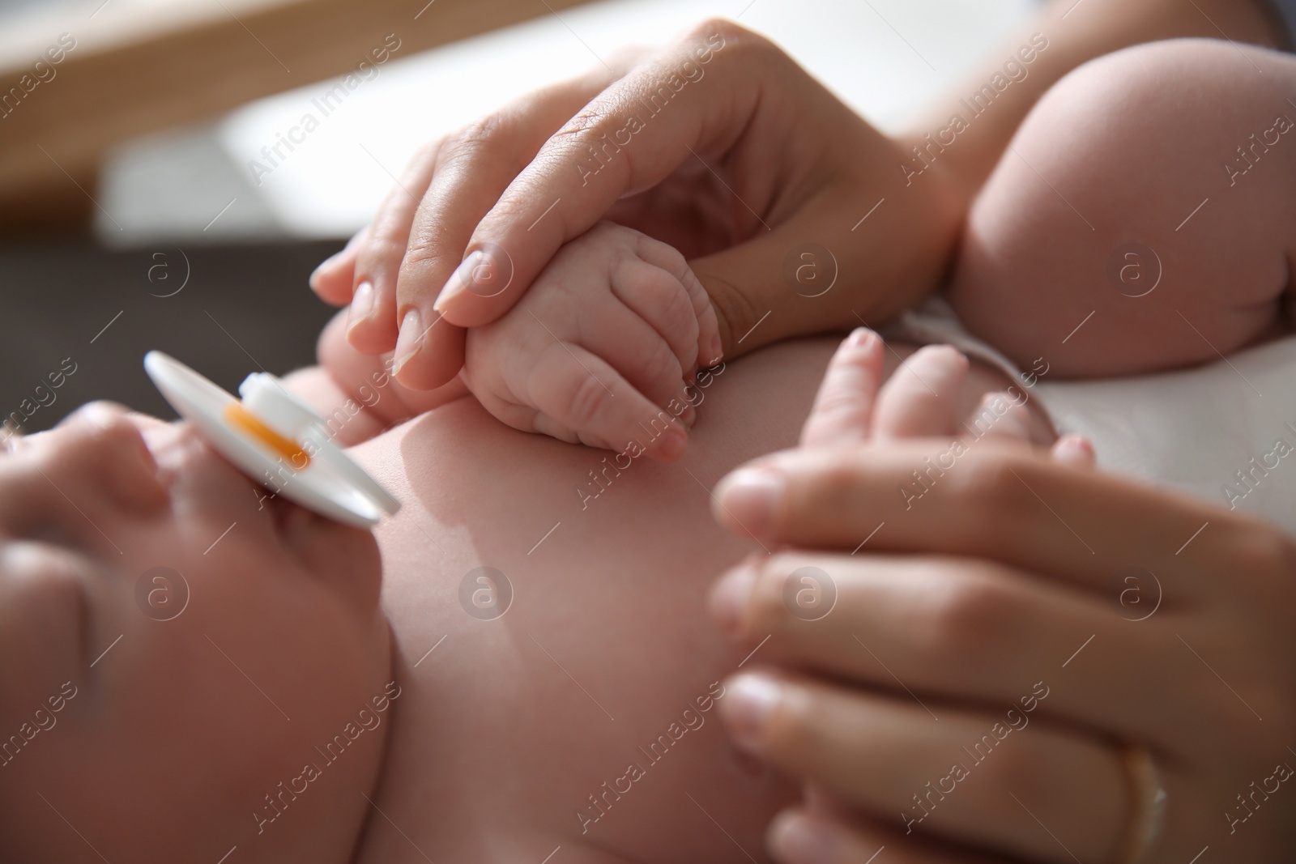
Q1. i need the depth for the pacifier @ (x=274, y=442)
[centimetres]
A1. 17.2

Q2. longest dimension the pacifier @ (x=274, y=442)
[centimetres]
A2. 4.0

